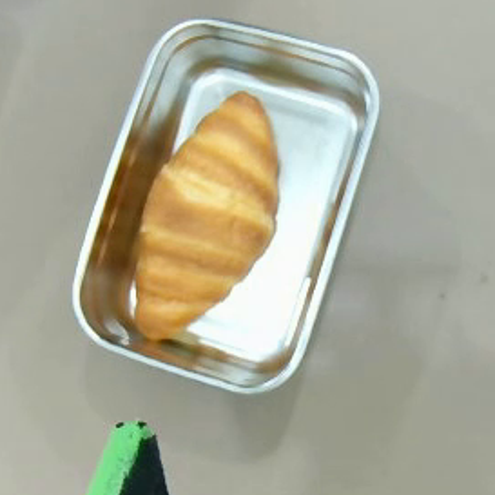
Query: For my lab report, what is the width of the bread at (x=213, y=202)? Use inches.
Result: 2.7 inches
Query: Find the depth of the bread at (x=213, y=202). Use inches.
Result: 13.2 inches
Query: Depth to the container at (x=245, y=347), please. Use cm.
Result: 38.0 centimeters
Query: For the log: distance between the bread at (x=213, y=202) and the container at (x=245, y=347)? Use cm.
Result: 9.2 centimeters
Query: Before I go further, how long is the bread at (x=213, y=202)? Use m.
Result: 0.117 meters
